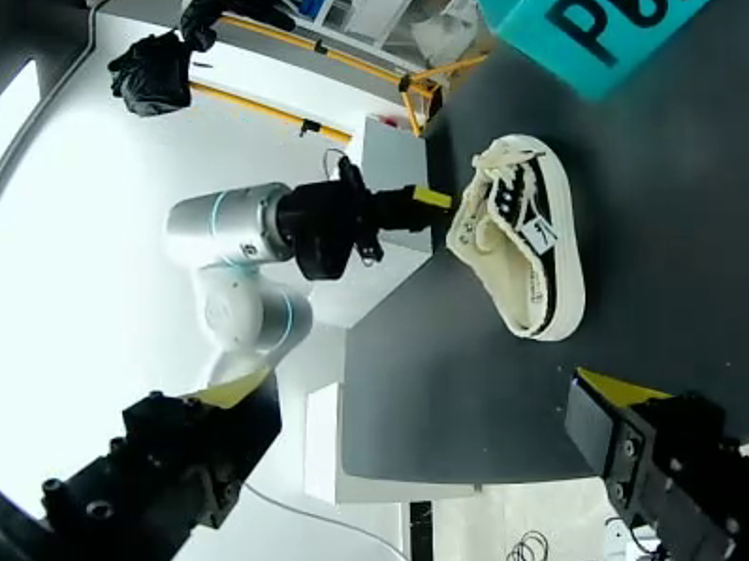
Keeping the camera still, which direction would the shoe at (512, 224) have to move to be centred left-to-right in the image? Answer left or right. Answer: Left.
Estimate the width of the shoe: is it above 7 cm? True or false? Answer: True.
